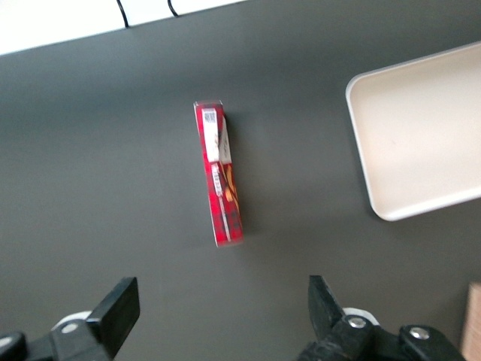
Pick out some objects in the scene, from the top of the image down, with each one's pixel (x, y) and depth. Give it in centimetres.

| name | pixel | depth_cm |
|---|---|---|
| red box | [210, 118] | 42.2 |
| white plastic tray | [416, 124] | 52.5 |

